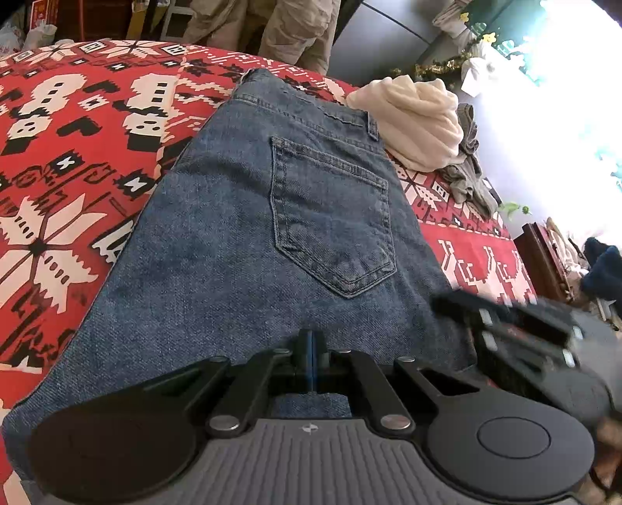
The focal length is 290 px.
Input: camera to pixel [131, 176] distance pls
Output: 173mm
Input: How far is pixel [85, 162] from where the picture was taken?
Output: 158mm
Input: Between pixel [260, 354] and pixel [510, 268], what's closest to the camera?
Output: Pixel [260, 354]
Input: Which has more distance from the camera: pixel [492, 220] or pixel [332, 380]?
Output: Pixel [492, 220]
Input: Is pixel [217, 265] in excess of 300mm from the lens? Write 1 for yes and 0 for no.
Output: 0
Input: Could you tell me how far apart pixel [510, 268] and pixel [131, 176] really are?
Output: 491mm
